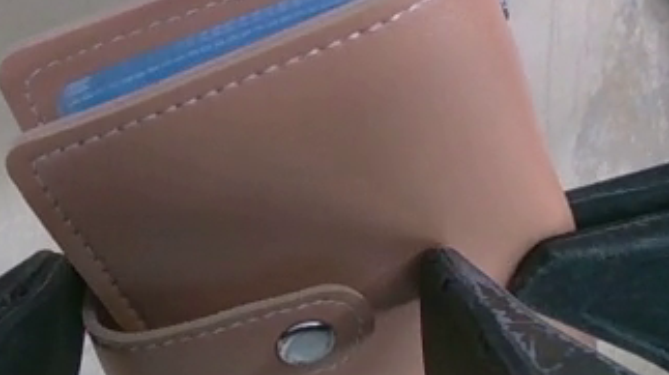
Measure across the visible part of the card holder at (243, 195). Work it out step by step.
Actual size ≈ 7.6 cm
Edges: (85, 319), (545, 152)
Size in the image = √((545 - 85)² + (319 - 152)²) = 489 px
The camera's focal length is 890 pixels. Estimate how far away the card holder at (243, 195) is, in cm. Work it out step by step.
Distance from the camera = focal length × actual size / size in the image = 890 × 7.6 / 489 = 13.8 cm
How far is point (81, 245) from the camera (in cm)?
12.5
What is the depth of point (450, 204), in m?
0.14
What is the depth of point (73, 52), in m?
0.13
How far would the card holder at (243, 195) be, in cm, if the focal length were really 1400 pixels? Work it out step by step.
Distance from the camera = focal length × actual size / size in the image = 1400 × 7.6 / 489 = 21.8 cm
